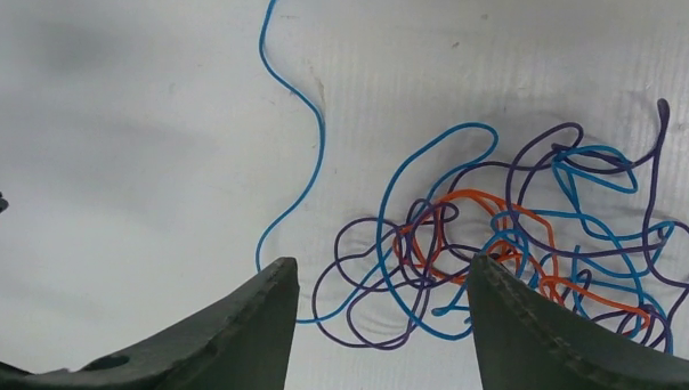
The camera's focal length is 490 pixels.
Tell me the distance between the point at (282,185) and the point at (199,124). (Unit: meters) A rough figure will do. 0.06 m.
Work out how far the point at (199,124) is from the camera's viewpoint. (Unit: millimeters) 287 mm.
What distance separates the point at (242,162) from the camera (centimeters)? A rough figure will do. 28 cm.
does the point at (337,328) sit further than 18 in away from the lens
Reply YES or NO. NO.
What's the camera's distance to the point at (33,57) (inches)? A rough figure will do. 13 in.
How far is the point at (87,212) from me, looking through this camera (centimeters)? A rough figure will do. 34 cm.
